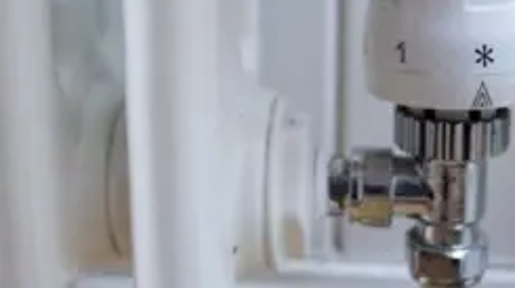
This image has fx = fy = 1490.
**Question:** Taking depth into account, what's the distance between the pipe connector at <427, 190> and pixel <28, 110>, in centimetres? A rough figure will do. Return JSON.
**Answer:** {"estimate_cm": 13}

**Question:** Please report the distance between the lens and pixel <423, 95>. I need it in centimetres. A rough figure will do. Return JSON.
**Answer:** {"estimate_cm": 41}

**Question:** Depth estimate for the pipe connector at <427, 190>, please. I need it in centimetres. A rough figure will do. Return JSON.
**Answer:** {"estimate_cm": 45}

**Question:** Pixel <217, 188> and pixel <385, 190>: distance, in centimetres? A rough figure will do. Return JSON.
**Answer:** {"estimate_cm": 5}

**Question:** Give the depth of pixel <217, 188> relative to the camera. I need it in centimetres. A rough figure will do. Return JSON.
**Answer:** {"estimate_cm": 45}

**Question:** Depth to pixel <28, 110>, please. I need it in centimetres. A rough figure will do. Return JSON.
**Answer:** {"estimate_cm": 46}

**Question:** distance camera pixel <385, 190>
I need it in centimetres. A rough figure will do. Return JSON.
**Answer:** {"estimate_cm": 46}

